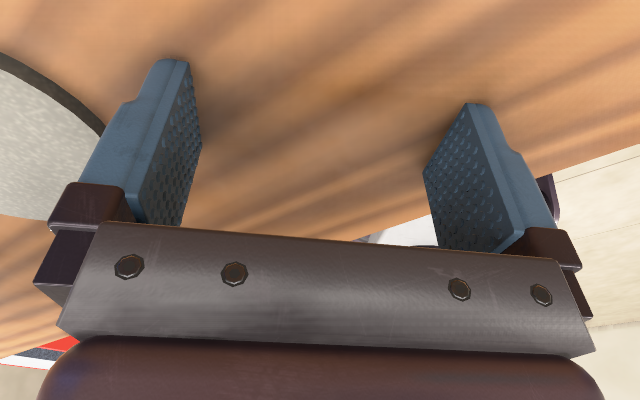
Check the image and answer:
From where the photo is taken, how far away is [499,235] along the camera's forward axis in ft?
0.309

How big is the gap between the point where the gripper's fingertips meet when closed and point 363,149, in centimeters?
2.0

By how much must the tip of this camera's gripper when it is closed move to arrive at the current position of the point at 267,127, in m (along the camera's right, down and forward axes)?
(-0.021, 0.000, 0.001)

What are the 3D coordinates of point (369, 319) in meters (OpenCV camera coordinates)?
(0.009, 0.021, 0.062)

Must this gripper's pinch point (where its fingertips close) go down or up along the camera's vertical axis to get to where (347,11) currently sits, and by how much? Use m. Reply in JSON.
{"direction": "up", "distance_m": 0.024}

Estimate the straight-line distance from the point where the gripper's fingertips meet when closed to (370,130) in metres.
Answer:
0.017

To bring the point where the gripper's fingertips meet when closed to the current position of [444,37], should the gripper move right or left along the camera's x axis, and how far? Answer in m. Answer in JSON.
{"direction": "right", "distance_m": 0.034}

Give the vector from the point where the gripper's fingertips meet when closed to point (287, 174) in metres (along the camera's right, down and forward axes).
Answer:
(-0.016, 0.016, 0.024)

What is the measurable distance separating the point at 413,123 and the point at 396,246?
0.070m

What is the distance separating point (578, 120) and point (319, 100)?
94 millimetres

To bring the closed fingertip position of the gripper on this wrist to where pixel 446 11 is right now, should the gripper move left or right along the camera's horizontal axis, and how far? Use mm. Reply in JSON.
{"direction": "right", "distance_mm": 33}

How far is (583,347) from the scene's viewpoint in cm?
6.6

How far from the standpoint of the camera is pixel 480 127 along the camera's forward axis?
0.368 feet

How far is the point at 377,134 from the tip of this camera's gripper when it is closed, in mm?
21

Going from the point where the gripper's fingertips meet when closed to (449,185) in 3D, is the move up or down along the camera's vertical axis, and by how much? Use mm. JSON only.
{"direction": "down", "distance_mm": 22}

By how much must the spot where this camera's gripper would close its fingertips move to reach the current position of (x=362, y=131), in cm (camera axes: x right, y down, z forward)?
(1.4, 0.2, 0.3)

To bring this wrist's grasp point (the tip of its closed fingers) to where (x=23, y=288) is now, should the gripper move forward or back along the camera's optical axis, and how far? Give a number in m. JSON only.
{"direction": "forward", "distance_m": 0.138}

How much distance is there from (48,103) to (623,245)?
8.093ft

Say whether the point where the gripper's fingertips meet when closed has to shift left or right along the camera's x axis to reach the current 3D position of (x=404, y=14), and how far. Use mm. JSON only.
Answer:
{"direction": "right", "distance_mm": 21}

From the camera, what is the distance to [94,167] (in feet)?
0.257
